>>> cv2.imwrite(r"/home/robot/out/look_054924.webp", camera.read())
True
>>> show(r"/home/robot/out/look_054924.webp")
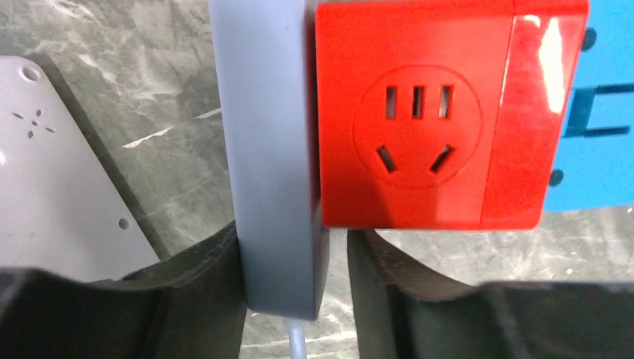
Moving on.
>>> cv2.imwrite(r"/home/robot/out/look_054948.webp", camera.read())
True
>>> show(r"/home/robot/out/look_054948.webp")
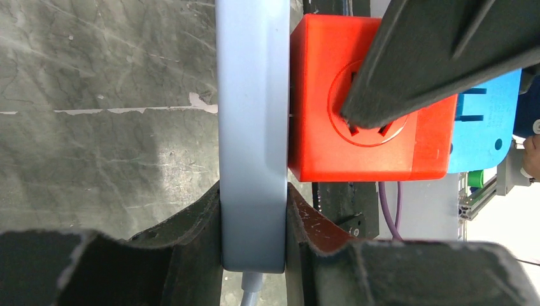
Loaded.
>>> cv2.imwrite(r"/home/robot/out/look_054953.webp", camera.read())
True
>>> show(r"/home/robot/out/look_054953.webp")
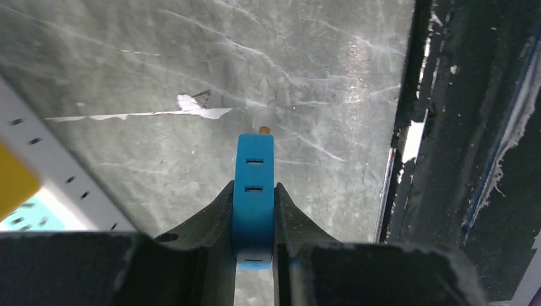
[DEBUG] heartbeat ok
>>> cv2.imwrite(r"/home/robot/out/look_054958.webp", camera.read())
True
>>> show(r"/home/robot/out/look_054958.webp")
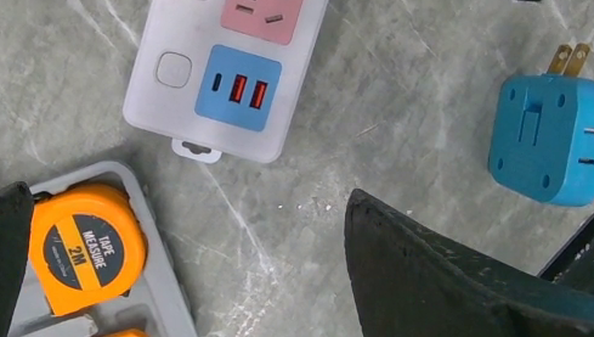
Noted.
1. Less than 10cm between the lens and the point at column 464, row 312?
yes
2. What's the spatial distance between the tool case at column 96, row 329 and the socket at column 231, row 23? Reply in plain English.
The distance is about 17.3cm.
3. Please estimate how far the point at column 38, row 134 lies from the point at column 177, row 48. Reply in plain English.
They're about 9.4cm apart.
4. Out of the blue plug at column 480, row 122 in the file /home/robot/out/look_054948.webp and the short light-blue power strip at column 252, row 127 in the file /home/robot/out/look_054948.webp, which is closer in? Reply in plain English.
Closer: the short light-blue power strip
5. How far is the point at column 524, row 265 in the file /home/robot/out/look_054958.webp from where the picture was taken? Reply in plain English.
About 31.9cm from the camera.
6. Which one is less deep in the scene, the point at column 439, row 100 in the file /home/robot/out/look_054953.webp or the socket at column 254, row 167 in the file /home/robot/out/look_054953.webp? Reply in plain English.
The socket at column 254, row 167 in the file /home/robot/out/look_054953.webp is closer.
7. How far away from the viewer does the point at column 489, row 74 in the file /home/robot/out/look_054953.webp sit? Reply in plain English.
I'd estimate 16.0cm.
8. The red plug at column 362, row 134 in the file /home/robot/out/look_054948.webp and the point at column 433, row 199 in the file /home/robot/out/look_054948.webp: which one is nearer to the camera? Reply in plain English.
The red plug at column 362, row 134 in the file /home/robot/out/look_054948.webp is closer.
